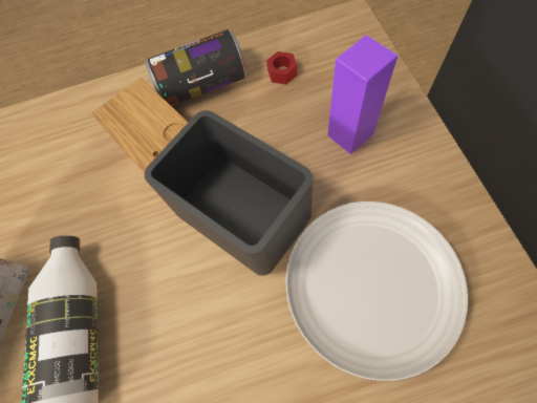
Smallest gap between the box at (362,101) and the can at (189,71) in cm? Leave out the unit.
13.6

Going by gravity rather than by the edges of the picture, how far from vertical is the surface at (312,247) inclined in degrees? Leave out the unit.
67

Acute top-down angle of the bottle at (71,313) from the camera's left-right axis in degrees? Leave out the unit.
78

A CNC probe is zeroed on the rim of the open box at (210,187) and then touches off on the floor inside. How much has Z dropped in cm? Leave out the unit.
8.9

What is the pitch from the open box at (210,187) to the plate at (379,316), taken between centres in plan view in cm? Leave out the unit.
17.1

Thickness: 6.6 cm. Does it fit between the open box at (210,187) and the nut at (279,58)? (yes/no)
yes

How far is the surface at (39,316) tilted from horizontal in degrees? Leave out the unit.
8

